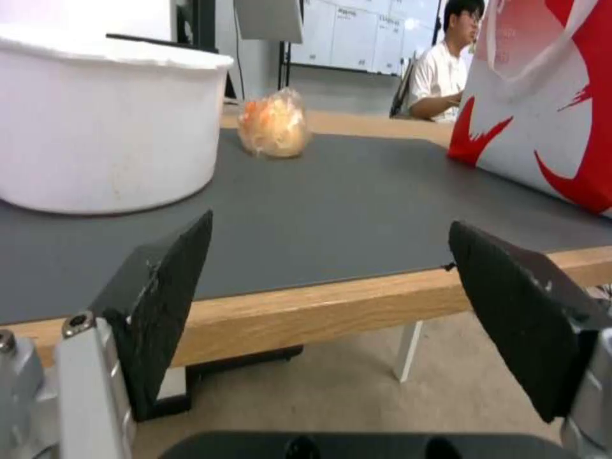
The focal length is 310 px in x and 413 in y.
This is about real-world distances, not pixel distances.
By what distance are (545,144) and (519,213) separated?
0.116 metres

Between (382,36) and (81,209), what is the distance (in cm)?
324.8

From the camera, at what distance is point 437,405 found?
1175 millimetres

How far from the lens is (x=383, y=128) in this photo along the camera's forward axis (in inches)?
28.59

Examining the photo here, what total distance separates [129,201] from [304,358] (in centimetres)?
112.0

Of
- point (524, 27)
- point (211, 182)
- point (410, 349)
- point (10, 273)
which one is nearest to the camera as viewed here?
point (10, 273)

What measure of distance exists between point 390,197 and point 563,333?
28.3cm

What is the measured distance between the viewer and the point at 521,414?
1.188 meters

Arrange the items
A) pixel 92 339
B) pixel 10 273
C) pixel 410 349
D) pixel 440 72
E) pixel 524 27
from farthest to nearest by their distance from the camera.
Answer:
pixel 440 72 > pixel 410 349 > pixel 524 27 > pixel 10 273 > pixel 92 339

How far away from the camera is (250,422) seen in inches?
40.26

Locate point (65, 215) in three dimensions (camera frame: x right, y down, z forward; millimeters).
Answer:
(-179, -9, 228)

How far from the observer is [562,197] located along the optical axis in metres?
0.413

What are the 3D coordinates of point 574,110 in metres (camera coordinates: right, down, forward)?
(0.330, -0.111, 0.375)

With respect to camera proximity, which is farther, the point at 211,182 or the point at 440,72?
the point at 440,72

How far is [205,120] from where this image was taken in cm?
26.4

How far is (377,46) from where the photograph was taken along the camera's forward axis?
9.849ft

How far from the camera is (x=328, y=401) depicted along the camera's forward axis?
3.697ft

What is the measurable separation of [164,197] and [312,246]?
0.126 meters

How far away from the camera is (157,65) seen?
8.08 inches

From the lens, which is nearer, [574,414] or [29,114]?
[574,414]

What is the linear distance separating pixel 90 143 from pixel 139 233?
5.4 centimetres

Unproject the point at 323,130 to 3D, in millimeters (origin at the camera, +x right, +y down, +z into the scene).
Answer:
(36, -151, 615)

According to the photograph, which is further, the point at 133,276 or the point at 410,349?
the point at 410,349
